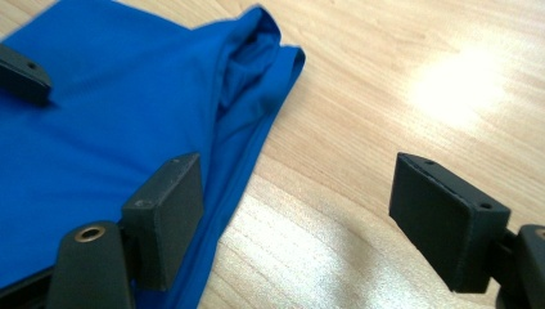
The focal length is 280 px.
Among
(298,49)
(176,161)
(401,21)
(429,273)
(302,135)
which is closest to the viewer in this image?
(176,161)

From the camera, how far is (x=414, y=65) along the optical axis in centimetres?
18.4

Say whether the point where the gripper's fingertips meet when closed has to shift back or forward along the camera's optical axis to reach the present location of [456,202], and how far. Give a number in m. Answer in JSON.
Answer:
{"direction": "back", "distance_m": 0.045}

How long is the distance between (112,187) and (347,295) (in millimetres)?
98

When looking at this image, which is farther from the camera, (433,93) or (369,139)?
(433,93)

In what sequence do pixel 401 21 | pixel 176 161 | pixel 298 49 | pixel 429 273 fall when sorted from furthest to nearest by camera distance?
pixel 401 21 → pixel 298 49 → pixel 429 273 → pixel 176 161

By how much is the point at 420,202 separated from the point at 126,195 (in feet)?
0.33

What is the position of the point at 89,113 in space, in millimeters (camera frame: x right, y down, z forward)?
(-95, -21, 144)

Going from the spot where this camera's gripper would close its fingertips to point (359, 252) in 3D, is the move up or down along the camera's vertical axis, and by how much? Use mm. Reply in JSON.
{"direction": "down", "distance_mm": 34}

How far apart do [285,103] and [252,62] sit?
0.107 feet

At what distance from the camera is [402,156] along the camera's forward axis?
0.09 metres

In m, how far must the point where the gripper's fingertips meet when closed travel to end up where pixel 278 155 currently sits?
0.03

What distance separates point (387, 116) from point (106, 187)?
0.467 ft

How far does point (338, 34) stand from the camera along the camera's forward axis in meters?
0.20

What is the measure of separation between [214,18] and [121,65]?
0.07 metres

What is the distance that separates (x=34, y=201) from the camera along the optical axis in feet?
0.39

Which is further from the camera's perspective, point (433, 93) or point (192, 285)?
point (433, 93)

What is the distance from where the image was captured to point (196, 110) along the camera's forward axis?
0.471 feet

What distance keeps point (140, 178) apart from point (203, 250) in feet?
0.12

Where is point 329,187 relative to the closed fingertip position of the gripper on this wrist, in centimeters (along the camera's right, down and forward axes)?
(1.8, 0.9, 1.9)

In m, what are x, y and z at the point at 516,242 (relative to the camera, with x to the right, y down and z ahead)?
(0.053, 0.019, 0.060)

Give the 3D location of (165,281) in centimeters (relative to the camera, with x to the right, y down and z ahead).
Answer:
(-2.6, 3.0, 6.7)

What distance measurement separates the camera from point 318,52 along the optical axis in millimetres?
186

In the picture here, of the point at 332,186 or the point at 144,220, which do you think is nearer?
the point at 144,220

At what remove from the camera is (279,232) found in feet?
0.39

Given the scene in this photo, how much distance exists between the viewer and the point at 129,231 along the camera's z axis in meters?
0.06

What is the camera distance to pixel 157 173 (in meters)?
0.08
